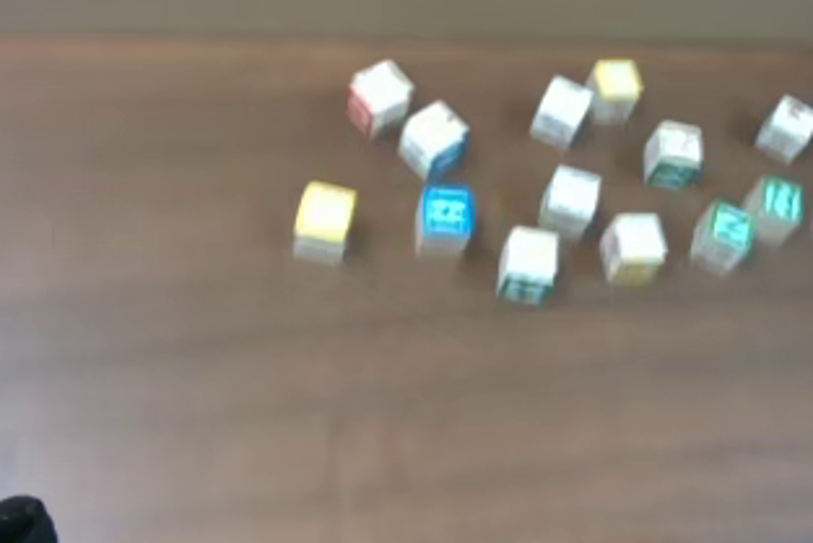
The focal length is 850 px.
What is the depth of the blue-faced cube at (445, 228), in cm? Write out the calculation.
Actual span ≈ 4.3 cm
Edge pixels: (445, 185), (445, 253)
Apparent span = 253 - 185 = 68 px
Depth = focal length · actual span / apparent span = 850 · 4.3 / 68 = 53.8 cm
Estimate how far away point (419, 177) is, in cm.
56.9
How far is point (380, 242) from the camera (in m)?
0.539
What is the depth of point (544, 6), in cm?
63.4
